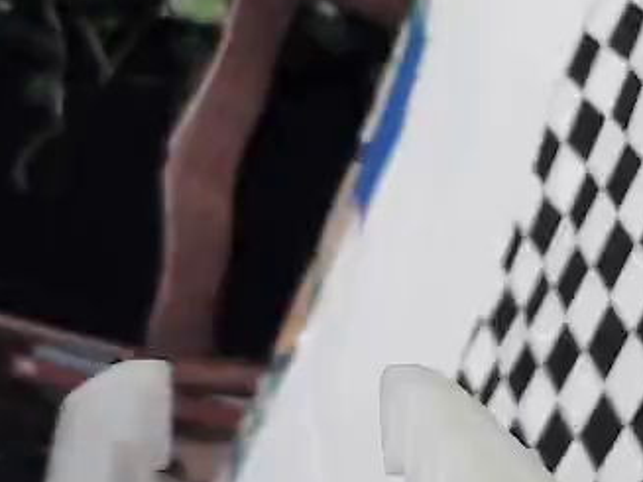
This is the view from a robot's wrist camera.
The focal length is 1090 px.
Input: depth from camera for the spot at (x=52, y=109)
Measure in inches.
Output: approx. 40.7 in
Input: Camera-to-spot at (x=32, y=412) range, in inches?
Output: approx. 54.9 in
Input: The spot at (x=61, y=142) or the spot at (x=193, y=146), which one's closer?
Output: the spot at (x=193, y=146)
Input: From this vantage point, how far off is the spot at (x=301, y=471), in inches?
Output: approx. 23.7 in
